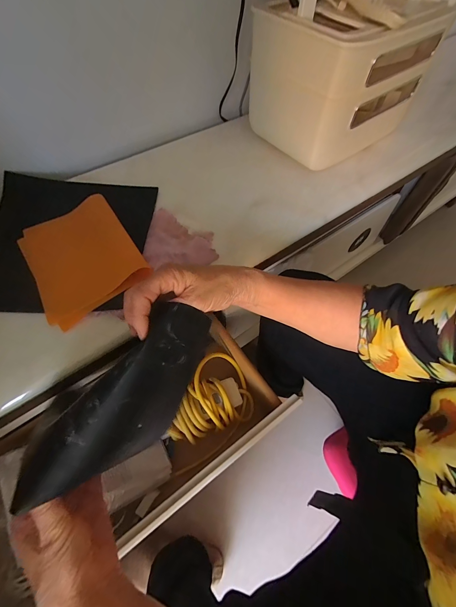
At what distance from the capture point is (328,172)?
49.6cm

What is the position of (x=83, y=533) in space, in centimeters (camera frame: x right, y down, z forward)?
(-12.2, 19.4, 23.3)

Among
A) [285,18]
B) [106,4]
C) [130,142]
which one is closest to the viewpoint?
[285,18]

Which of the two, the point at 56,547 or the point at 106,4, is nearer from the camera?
the point at 56,547

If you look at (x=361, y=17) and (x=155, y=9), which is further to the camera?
(x=155, y=9)

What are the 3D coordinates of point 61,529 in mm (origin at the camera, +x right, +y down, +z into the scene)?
(-133, 181, 222)

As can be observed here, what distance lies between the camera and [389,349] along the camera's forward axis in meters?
0.31

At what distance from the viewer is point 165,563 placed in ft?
1.69

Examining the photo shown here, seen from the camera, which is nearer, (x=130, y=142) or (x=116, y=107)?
(x=116, y=107)

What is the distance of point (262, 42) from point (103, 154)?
39.4 cm

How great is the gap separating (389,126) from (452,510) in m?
0.66

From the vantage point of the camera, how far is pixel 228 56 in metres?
0.50

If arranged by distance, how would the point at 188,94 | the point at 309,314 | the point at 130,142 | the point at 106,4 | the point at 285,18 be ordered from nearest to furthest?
the point at 309,314, the point at 285,18, the point at 106,4, the point at 188,94, the point at 130,142

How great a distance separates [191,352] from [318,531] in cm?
52.9

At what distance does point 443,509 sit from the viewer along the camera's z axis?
0.25 m

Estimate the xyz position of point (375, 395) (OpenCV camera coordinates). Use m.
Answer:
(0.212, 0.131, 0.387)

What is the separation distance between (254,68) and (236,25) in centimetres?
7.6

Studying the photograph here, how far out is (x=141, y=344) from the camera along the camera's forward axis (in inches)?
9.53

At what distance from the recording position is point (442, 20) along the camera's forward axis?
15.69 inches

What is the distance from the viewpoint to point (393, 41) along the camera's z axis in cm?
36.1

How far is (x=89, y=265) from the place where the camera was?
1.253 ft

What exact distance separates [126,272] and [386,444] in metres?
0.41
